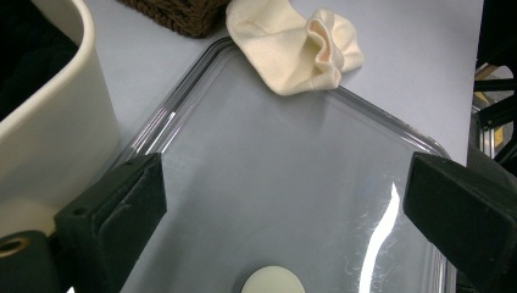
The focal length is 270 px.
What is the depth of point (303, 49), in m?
0.181
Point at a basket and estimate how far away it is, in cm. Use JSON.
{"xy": [189, 16], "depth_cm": 16.4}
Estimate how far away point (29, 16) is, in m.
0.092
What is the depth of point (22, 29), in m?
0.090
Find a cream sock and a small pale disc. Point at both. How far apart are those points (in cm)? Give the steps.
Cream sock: at (300, 51), depth ≈ 18.1 cm
Small pale disc: at (273, 280), depth ≈ 13.4 cm
Difference across the image ≈ 13.4 cm
Depth difference = 18.1 − 13.4 = 4.7 cm
Total distance = √(difference across the image² + depth difference²) = √(13.4² + 4.7²) = 14.2 cm
